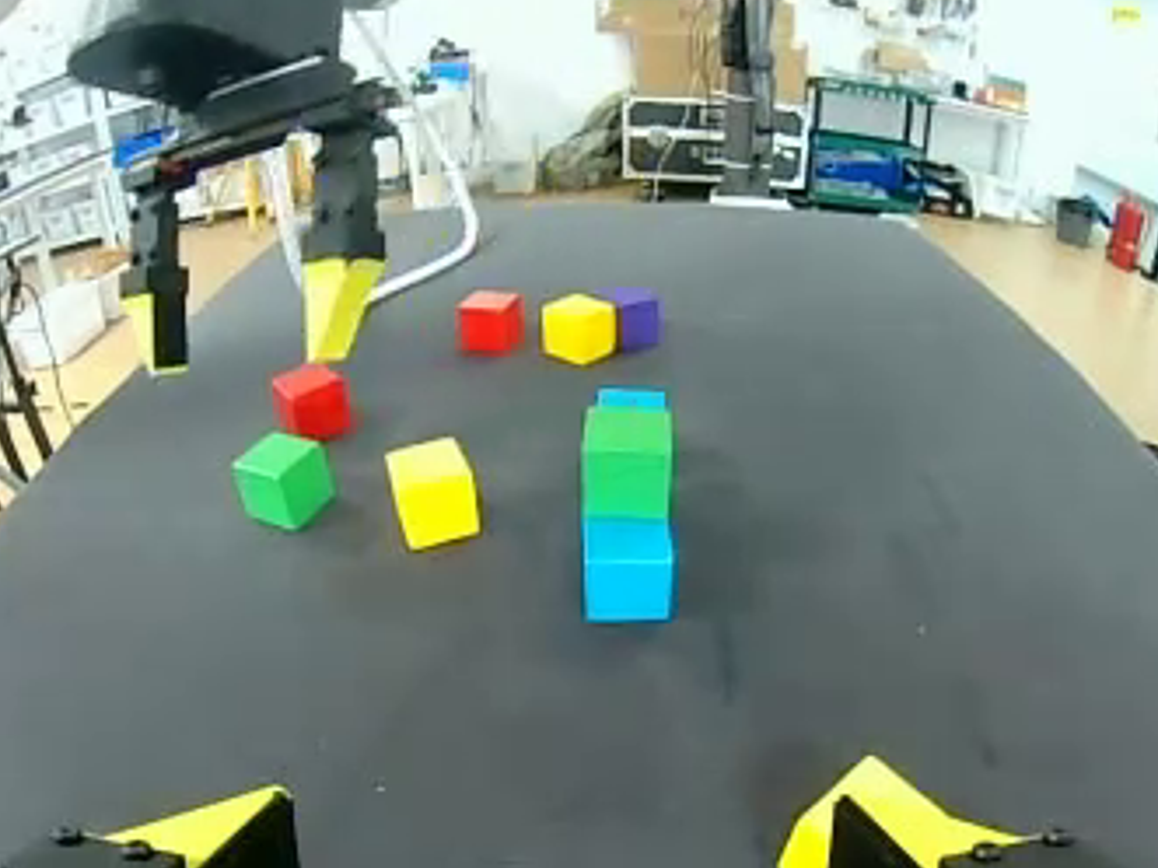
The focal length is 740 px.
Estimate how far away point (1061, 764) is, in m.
0.205
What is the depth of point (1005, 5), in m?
3.279
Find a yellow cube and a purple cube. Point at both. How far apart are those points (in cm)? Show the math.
Yellow cube: pixel (428, 488), depth ≈ 28.2 cm
Purple cube: pixel (638, 316), depth ≈ 42.9 cm
Gap across the image ≈ 14.7 cm
Depth gap = 42.9 - 28.2 = 14.7 cm
Distance = √(gap across the image² + depth gap²) = √(14.7² + 14.7²) = 20.8 cm
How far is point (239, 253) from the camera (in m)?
3.309
